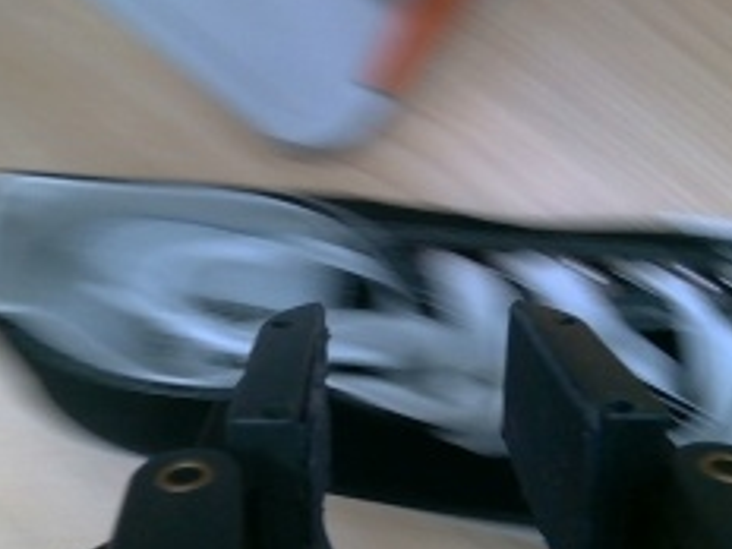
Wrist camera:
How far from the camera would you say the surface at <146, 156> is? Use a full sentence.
In this image, the depth of the surface at <146, 156> is roughly 8.5 inches.
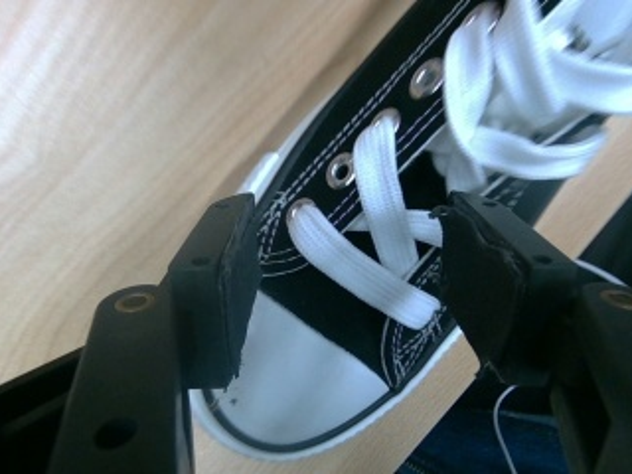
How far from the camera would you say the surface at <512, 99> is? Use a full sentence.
In this image, the depth of the surface at <512, 99> is roughly 4.9 inches.
